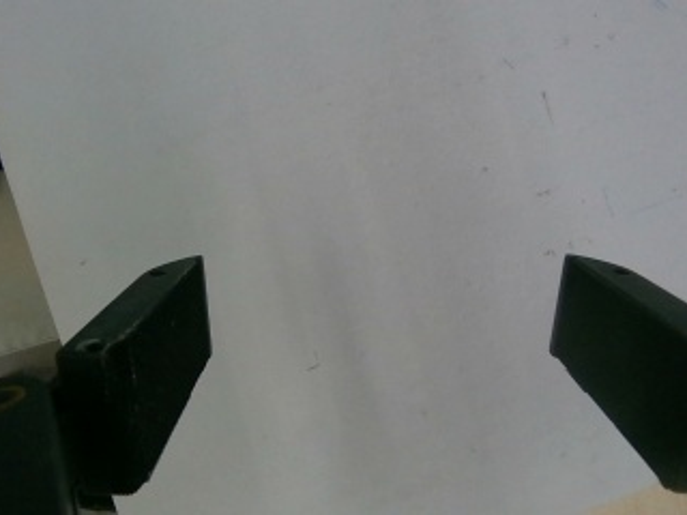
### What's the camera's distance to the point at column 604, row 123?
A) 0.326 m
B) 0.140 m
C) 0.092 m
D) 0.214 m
D) 0.214 m

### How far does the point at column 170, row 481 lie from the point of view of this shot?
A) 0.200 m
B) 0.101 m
A) 0.200 m

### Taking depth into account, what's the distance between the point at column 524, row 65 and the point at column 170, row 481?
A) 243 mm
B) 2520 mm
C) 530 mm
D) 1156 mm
A) 243 mm

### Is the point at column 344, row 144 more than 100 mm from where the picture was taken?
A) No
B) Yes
B) Yes

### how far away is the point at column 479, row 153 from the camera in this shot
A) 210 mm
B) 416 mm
A) 210 mm

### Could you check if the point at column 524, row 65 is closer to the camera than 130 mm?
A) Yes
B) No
B) No

